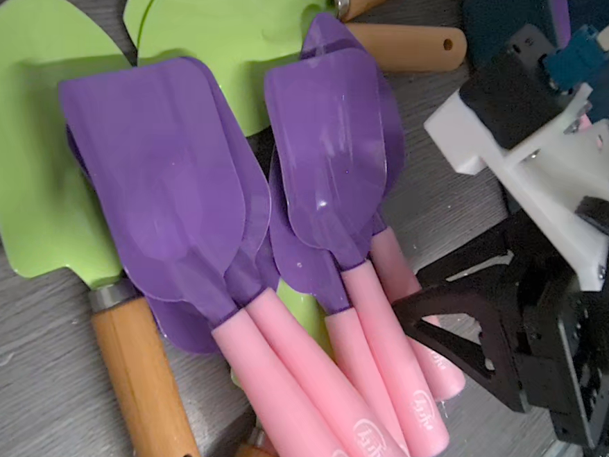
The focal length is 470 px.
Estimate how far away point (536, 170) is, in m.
0.179
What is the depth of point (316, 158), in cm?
23.0
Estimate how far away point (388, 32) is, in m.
0.249
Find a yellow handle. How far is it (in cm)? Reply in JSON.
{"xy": [122, 326], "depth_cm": 17.5}
